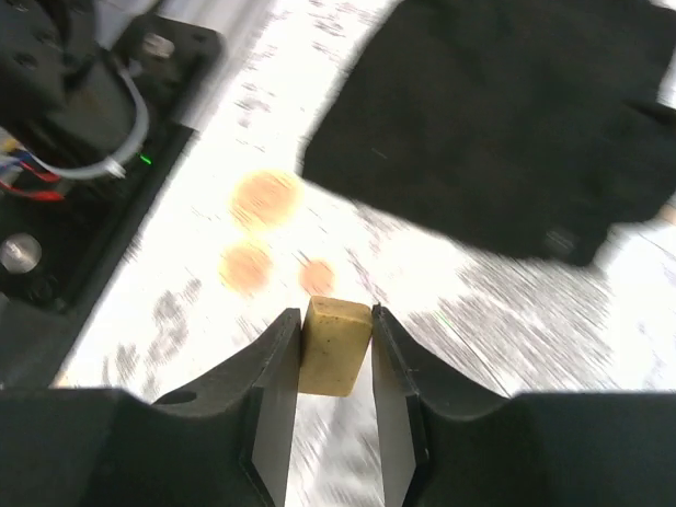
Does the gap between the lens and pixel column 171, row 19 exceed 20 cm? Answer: yes
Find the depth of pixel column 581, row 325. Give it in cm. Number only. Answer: 20.8
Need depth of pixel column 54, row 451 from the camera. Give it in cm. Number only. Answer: 3.1
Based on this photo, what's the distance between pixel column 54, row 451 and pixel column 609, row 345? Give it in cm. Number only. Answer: 23.2
